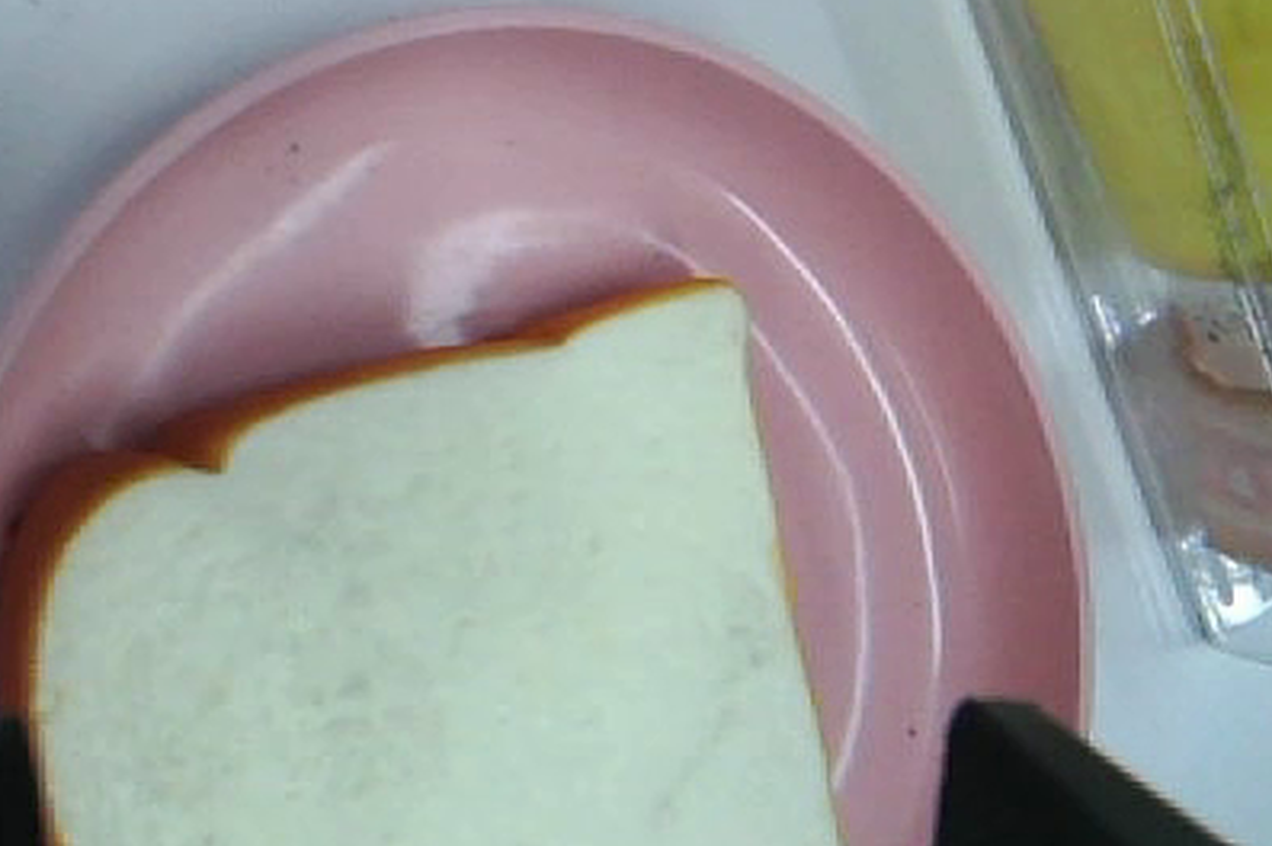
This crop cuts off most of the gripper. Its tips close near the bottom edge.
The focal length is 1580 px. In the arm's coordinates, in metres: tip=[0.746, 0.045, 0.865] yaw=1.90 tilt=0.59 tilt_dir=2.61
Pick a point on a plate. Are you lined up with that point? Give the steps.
Plate: at (450, 177)
Where the gripper would land: (101, 635)
Gap right in the picture ≈ 0.060 m
Gap up in the picture ≈ 0.071 m
Picture right, in the arm's axes = (cos(yaw), sin(yaw)) = (cos(1.90), sin(1.90)) = (-0.323, 0.946)
Picture up, in the arm's axes = (-sin(yaw), cos(yaw)) = (-0.946, -0.323)
Move = gap right × picture right + gap up × picture up = 0.060 × (-0.323, 0.946) + 0.071 × (-0.946, -0.323) = (-0.087, 0.034) m
Target = tip + move = (0.746, 0.045) + (-0.087, 0.034) = (0.659, 0.079) m
Distance to move = √((-0.087)² + 0.034²) = 0.093 m
Lined up (within 0.02 m)? 0.093 ≥ 0.02, so no
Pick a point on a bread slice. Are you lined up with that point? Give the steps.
Bread slice: at (408, 668)
Where the gripper would land: (101, 635)
Gap right in the picture ≈ 0.046 m
Gap up in the picture ≈ -0.006 m
Picture right, in the arm's axes = (cos(yaw), sin(yaw)) = (cos(1.90), sin(1.90)) = (-0.323, 0.946)
Picture up, in the arm's axes = (-sin(yaw), cos(yaw)) = (-0.946, -0.323)
Move = gap right × picture right + gap up × picture up = 0.046 × (-0.323, 0.946) + (-0.006) × (-0.946, -0.323) = (-0.009, 0.045) m
Target = tip + move = (0.746, 0.045) + (-0.009, 0.045) = (0.737, 0.090) m
Distance to move = √((-0.009)² + 0.045²) = 0.046 m
Lined up (within 0.02 m)? 0.046 ≥ 0.02, so no
